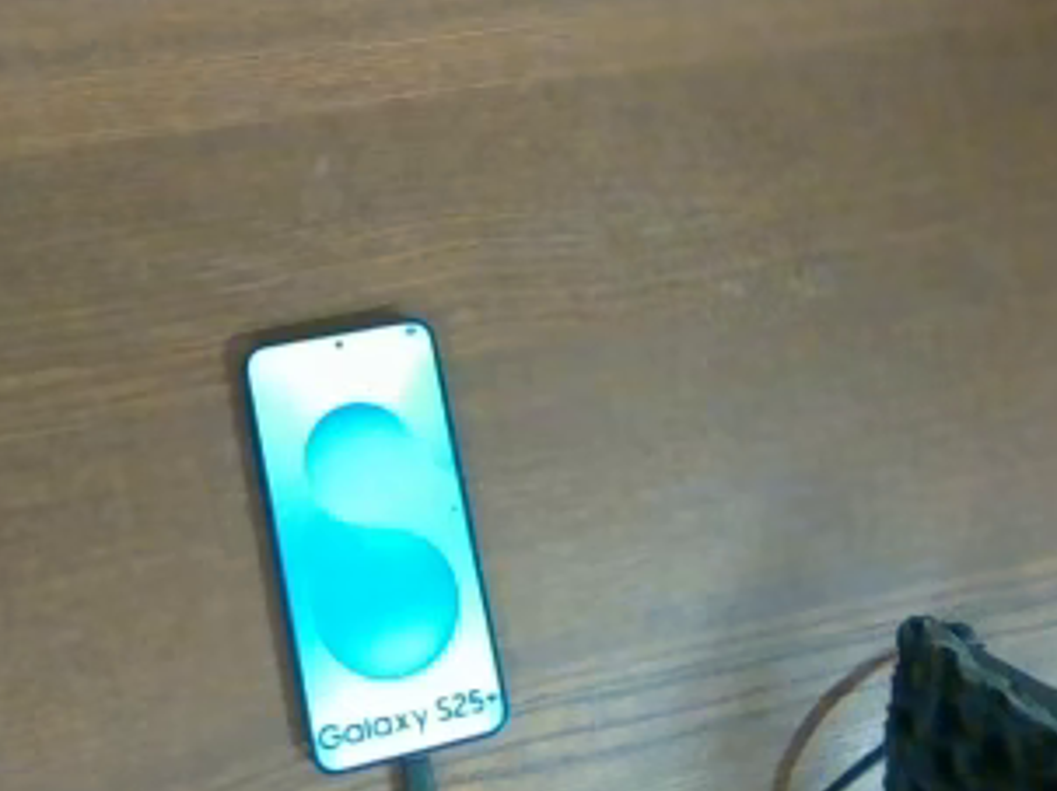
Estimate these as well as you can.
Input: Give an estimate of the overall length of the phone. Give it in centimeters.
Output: about 15.6 cm
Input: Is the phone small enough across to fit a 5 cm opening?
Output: no
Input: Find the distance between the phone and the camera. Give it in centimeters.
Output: about 42.0 cm
